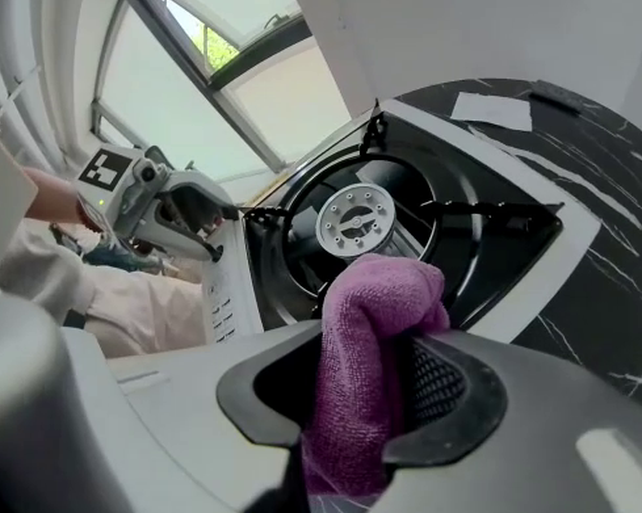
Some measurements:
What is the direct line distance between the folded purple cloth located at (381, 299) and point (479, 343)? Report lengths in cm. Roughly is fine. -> Approximately 5 centimetres
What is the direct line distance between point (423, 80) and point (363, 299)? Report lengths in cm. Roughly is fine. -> Approximately 68 centimetres
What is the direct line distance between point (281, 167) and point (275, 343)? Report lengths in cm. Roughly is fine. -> Approximately 172 centimetres
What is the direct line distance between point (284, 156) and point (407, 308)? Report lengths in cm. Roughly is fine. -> Approximately 170 centimetres
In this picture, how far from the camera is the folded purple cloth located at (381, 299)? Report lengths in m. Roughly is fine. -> Approximately 0.09 metres
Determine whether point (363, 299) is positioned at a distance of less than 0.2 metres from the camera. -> Yes
